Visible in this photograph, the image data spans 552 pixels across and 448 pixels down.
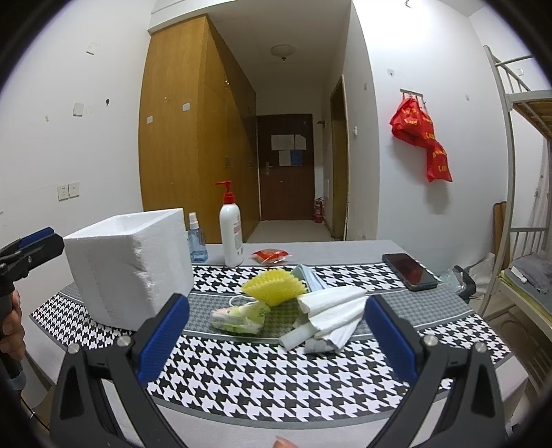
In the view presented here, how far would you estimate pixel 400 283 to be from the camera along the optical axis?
37.4 centimetres

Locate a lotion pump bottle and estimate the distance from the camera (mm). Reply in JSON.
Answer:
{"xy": [230, 234], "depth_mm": 471}

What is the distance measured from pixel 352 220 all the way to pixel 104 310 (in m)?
2.070

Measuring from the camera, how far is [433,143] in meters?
1.041

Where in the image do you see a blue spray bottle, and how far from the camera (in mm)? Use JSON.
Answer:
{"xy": [196, 241], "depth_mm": 521}

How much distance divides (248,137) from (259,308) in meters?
3.197

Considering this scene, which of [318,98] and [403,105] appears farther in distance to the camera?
[318,98]

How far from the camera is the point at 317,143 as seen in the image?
11.939 ft

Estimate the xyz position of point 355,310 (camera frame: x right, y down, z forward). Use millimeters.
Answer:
(115, 110, 277)

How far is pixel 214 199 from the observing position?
1808 mm

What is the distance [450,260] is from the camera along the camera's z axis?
1350 millimetres

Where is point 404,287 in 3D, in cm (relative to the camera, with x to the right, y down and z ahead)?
(25.4, 10.6, 35.5)

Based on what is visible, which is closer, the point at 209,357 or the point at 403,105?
the point at 209,357

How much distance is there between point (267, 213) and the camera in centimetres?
411.6

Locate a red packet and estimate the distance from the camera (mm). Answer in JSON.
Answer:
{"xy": [270, 256], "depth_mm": 492}

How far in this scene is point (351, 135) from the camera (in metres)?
1.784

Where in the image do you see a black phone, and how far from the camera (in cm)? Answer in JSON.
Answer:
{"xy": [408, 271], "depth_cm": 39.5}

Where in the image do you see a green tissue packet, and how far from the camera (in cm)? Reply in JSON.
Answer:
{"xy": [237, 319], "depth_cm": 26.7}

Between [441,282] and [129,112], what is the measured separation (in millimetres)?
2096

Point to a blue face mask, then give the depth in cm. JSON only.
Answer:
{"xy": [310, 277], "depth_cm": 33.1}

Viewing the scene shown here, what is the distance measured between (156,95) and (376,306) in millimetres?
1993

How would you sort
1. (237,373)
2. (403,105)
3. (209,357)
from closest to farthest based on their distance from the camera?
(237,373) < (209,357) < (403,105)

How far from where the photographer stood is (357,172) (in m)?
1.727
